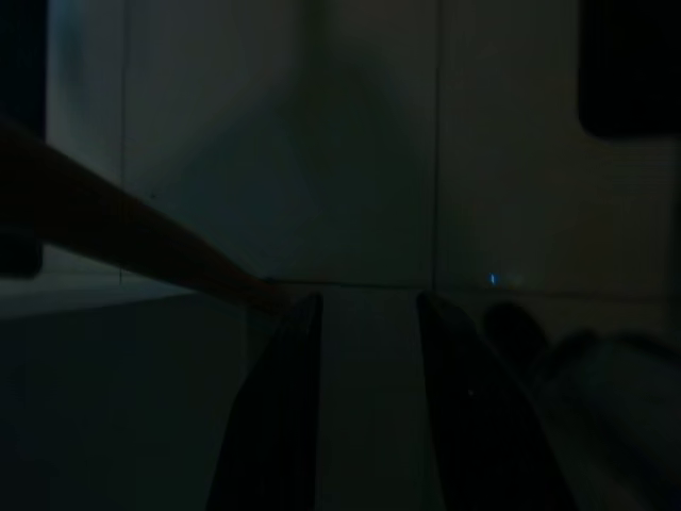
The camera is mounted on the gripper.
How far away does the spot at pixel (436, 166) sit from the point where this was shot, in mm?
The camera sees the spot at pixel (436, 166) at a depth of 617 mm.

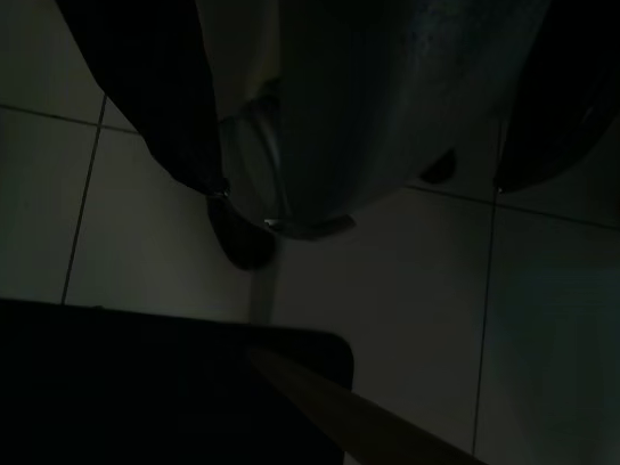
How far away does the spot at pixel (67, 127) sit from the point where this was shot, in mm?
The camera sees the spot at pixel (67, 127) at a depth of 562 mm.

